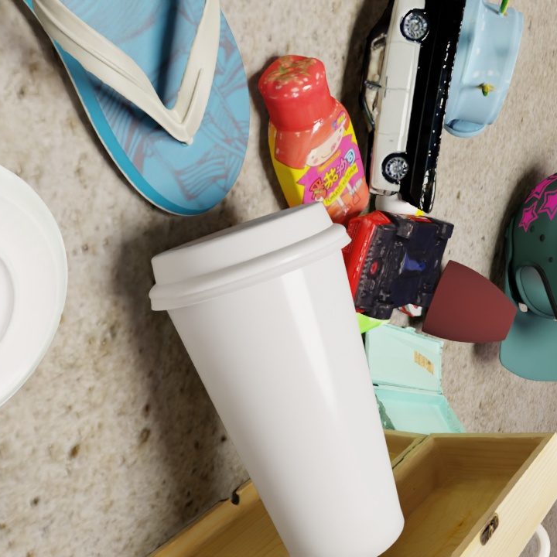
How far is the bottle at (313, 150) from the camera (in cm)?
52.8
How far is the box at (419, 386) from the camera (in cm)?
77.1
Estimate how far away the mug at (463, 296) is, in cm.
80.1
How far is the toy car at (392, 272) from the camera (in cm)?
60.5
